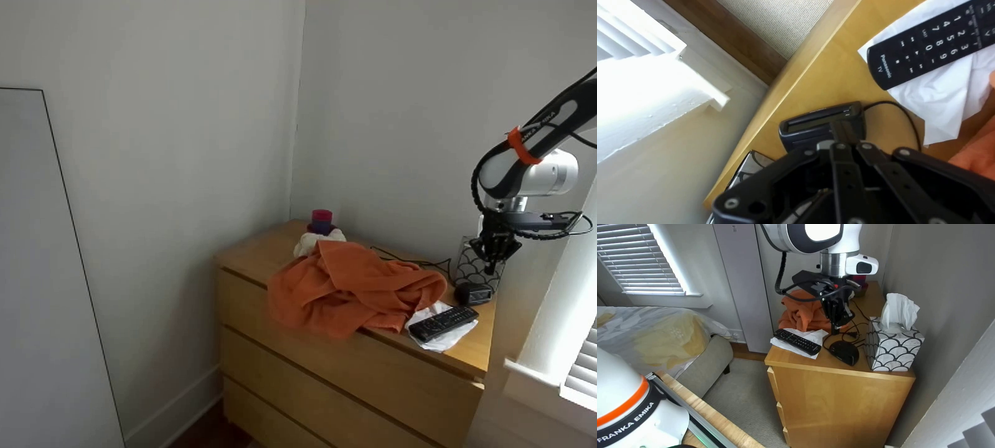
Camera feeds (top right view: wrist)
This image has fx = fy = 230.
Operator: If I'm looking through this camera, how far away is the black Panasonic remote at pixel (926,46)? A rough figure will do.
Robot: Depth: 22 cm.
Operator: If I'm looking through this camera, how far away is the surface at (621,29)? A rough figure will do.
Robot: Depth: 41 cm.
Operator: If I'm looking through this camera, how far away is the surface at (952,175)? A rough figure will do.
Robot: Depth: 10 cm.
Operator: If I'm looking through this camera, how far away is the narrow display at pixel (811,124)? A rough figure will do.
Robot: Depth: 26 cm.
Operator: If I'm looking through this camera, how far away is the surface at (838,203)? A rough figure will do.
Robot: Depth: 8 cm.
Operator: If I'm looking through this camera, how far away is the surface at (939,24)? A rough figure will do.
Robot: Depth: 22 cm.
